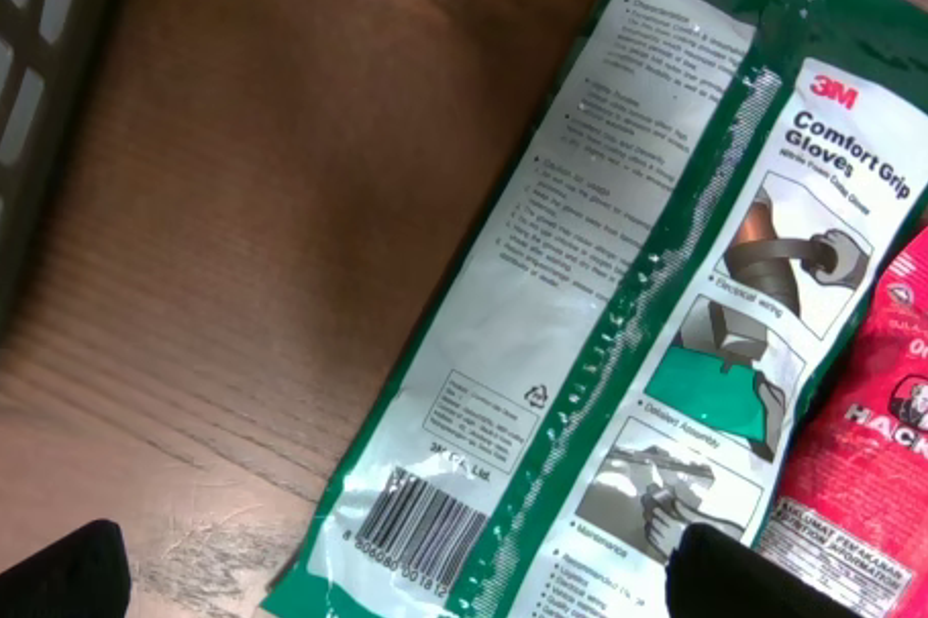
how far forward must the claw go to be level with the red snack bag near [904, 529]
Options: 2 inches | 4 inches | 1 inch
4 inches

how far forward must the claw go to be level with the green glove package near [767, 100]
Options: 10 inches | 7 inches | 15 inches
7 inches

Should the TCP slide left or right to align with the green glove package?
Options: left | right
right

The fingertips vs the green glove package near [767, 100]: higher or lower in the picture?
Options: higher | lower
lower

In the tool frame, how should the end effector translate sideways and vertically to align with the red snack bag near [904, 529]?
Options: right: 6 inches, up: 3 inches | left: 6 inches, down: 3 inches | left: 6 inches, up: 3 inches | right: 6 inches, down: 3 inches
right: 6 inches, down: 3 inches

